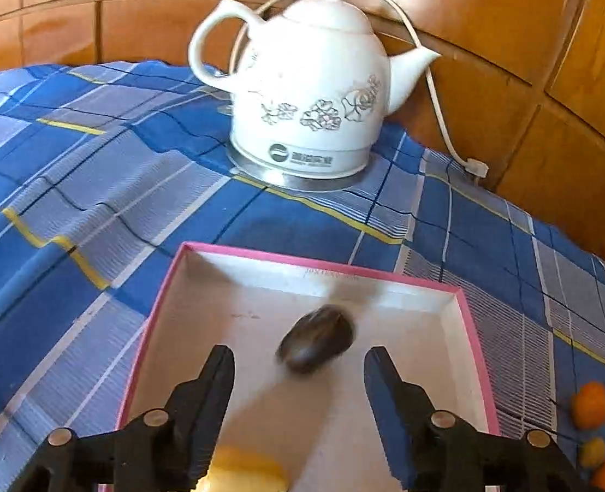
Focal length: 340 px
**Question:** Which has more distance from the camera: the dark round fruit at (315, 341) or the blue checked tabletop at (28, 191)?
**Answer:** The blue checked tabletop.

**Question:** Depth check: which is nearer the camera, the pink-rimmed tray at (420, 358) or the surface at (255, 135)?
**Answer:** The pink-rimmed tray at (420, 358).

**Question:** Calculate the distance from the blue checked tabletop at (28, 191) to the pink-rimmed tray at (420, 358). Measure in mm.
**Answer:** 336 mm.

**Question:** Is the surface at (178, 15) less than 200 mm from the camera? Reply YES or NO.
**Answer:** NO.

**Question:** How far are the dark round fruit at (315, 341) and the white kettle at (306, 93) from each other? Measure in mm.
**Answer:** 188 mm.

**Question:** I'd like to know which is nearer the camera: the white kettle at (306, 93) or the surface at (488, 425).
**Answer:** The surface at (488, 425).

